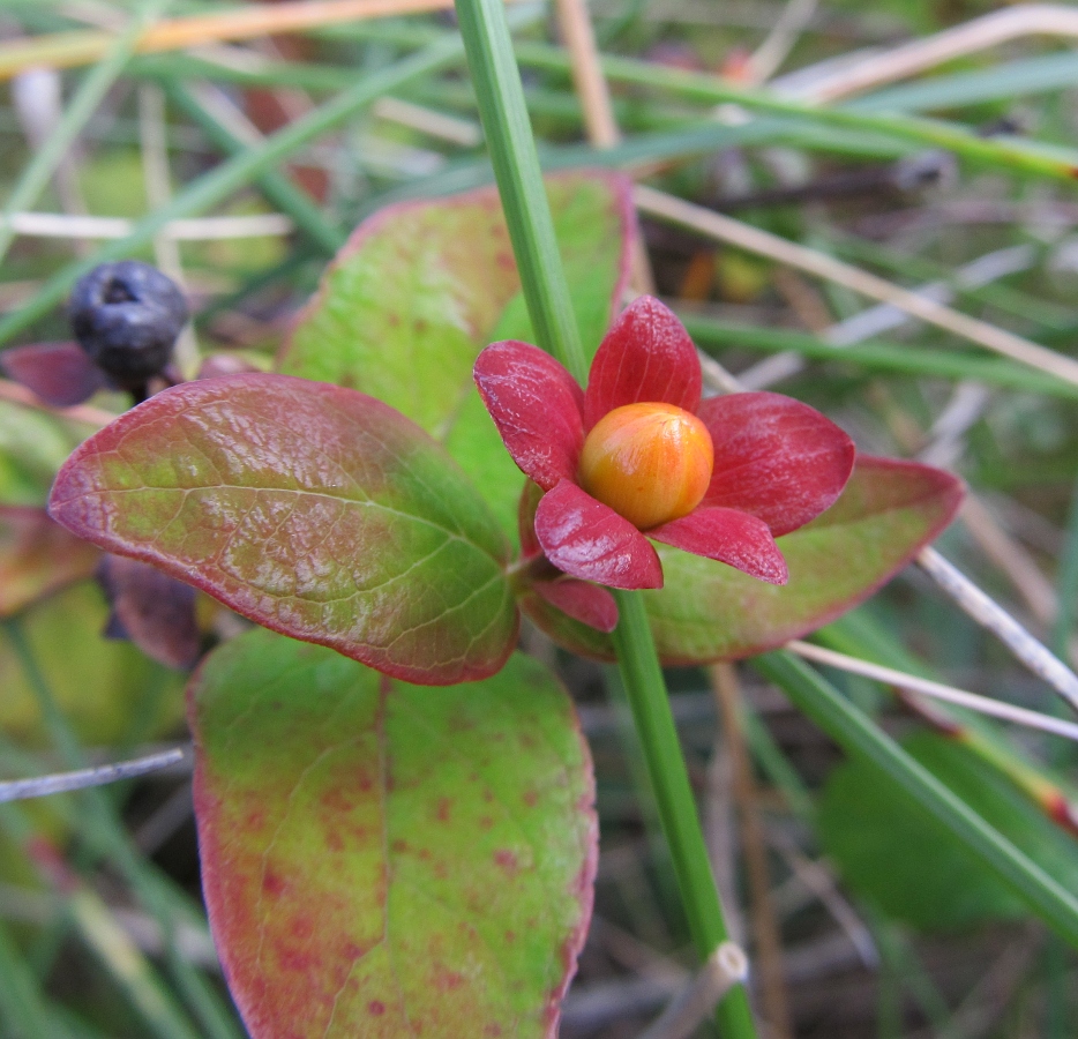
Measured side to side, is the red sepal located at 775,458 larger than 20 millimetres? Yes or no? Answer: No
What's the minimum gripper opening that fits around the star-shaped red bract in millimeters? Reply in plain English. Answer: That'd be about 23 millimetres.
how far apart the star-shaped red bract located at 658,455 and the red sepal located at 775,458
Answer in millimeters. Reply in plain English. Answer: Just about 11 millimetres.
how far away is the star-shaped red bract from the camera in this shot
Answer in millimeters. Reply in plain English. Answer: Roughly 86 millimetres from the viewpoint.
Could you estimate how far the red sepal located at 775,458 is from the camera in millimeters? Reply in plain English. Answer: The camera is 93 millimetres from the red sepal located at 775,458.
